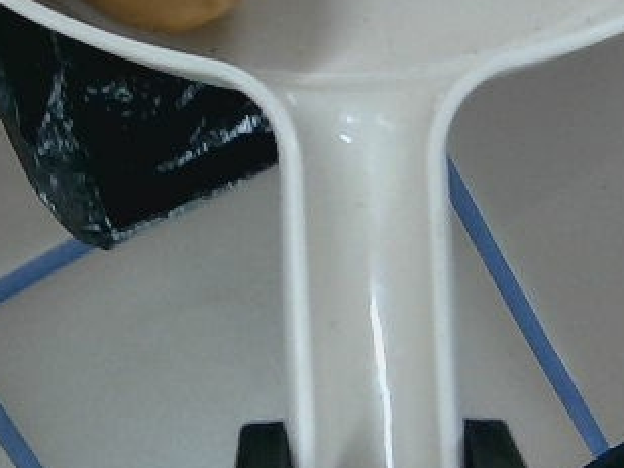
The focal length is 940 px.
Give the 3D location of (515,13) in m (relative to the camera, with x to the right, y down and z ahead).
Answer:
(0.046, -0.050, 0.210)

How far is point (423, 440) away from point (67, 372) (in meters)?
0.326

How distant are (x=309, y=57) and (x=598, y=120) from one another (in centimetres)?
28.8

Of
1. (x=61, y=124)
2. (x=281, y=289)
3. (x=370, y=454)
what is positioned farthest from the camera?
(x=281, y=289)

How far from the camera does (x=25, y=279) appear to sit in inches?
17.07

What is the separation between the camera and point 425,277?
152 mm

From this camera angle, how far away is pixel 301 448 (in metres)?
0.145

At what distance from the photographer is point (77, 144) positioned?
340 millimetres

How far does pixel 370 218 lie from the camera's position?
0.156 metres

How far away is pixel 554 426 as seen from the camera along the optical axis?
1.651 ft

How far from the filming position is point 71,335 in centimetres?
44.1

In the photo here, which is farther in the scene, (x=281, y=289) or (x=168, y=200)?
(x=281, y=289)

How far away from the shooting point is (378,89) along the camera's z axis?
0.161m

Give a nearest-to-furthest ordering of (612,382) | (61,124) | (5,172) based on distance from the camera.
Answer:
(61,124)
(5,172)
(612,382)

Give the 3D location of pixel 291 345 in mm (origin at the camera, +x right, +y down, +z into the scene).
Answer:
(-3, 18, 150)

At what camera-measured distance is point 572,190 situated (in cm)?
46.9

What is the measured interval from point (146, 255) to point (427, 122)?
300 millimetres

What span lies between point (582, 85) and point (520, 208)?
0.224ft

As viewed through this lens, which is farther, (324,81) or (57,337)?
(57,337)

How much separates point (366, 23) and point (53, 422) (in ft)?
0.988

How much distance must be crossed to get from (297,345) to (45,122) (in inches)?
8.41

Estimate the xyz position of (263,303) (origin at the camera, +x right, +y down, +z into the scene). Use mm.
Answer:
(-23, 33, 452)

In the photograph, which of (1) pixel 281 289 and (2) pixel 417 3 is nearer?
(2) pixel 417 3
